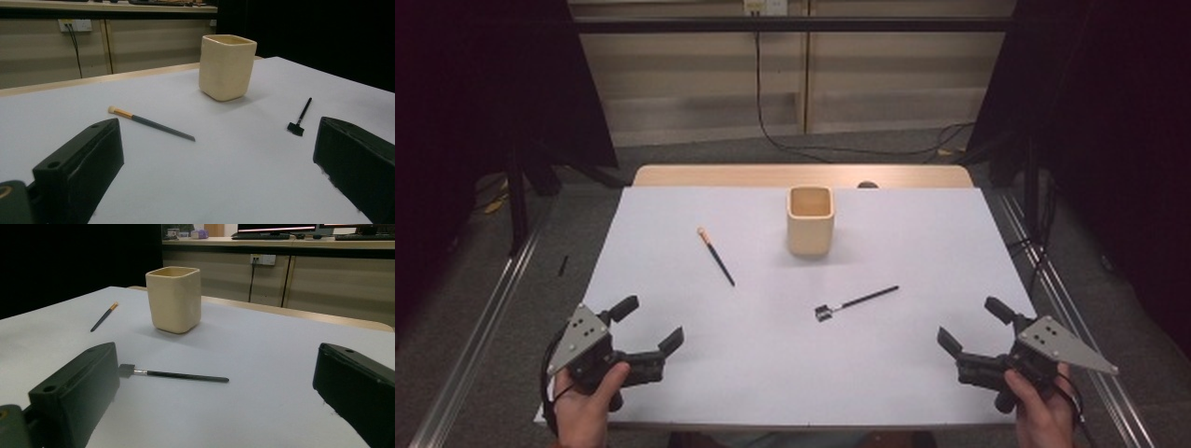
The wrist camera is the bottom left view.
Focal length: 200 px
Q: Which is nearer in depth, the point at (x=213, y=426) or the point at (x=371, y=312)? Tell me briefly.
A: The point at (x=213, y=426) is closer to the camera.
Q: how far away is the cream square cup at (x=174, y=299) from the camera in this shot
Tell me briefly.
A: I'd estimate 35.0 cm.
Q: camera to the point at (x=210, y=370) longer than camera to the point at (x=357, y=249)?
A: No
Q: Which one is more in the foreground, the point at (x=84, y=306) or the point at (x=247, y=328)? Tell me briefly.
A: Should be the point at (x=247, y=328).
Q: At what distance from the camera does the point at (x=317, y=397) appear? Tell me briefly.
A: Its depth is about 24.2 cm.
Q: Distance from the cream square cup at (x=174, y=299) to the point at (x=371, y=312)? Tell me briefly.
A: It comes to 148.9 cm.
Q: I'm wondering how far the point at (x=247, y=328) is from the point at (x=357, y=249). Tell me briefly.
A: About 87.3 cm apart.
